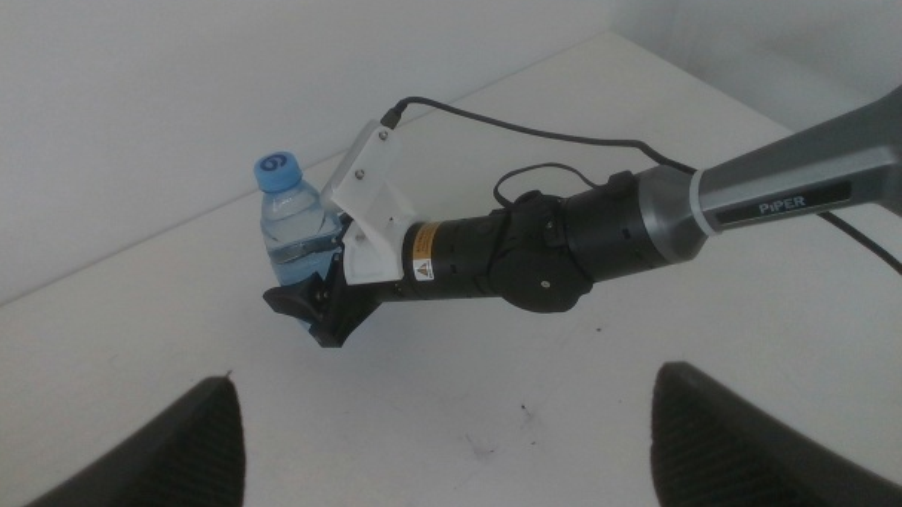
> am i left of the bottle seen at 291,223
No.
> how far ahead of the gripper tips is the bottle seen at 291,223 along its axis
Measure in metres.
0.332 metres more.
